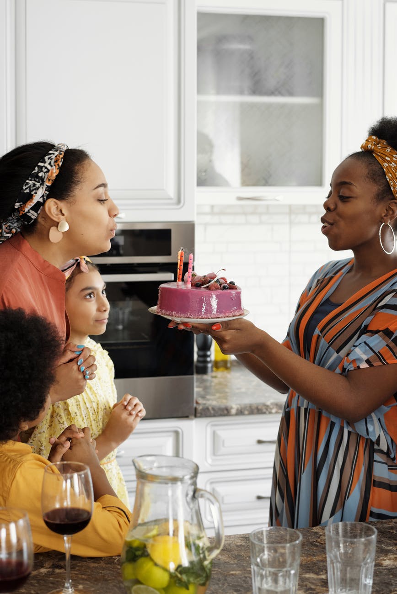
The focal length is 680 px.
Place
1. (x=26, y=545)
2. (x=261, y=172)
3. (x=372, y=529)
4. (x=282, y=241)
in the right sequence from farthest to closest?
(x=282, y=241) > (x=261, y=172) > (x=372, y=529) > (x=26, y=545)

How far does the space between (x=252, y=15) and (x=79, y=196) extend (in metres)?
1.53

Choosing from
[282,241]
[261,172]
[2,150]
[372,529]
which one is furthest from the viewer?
[282,241]

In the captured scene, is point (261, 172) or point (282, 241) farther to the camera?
point (282, 241)

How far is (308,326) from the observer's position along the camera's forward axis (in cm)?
173

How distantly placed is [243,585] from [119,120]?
1871 mm

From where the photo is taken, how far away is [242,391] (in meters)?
2.87

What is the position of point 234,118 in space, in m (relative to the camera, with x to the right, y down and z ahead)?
(0.15, -0.74, 2.80)

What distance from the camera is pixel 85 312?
6.73ft

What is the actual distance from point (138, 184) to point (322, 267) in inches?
36.2

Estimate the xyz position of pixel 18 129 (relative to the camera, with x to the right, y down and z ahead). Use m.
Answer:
(-0.65, -0.60, 2.44)

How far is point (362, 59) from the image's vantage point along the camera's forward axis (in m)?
2.84

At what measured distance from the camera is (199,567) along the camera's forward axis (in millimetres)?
857

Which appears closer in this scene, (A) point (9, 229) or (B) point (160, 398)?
(A) point (9, 229)

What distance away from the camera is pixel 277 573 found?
2.98 ft

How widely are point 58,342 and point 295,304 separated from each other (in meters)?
2.38

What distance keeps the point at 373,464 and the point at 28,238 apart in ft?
3.17

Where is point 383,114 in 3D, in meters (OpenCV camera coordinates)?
(0.79, -0.78, 2.89)

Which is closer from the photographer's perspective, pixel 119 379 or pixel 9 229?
pixel 9 229

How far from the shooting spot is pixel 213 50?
274cm

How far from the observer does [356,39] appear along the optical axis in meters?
2.83

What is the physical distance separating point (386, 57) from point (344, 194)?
4.80ft

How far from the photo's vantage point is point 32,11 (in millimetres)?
2400
